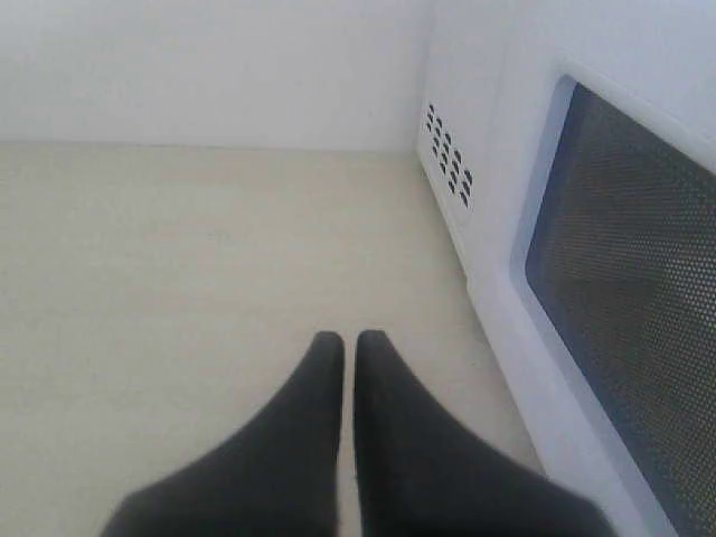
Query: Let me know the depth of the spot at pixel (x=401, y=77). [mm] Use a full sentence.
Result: From the viewpoint of this photo, the spot at pixel (x=401, y=77) is 608 mm away.
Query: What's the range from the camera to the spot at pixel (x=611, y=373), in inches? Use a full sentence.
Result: From where the picture was taken, the spot at pixel (x=611, y=373) is about 9.6 in away.
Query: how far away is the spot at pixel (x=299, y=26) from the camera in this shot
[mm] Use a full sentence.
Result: Along the camera's viewing axis, the spot at pixel (x=299, y=26) is 568 mm out.
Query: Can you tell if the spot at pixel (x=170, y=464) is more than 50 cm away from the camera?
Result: no
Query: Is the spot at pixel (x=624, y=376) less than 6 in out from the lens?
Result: no
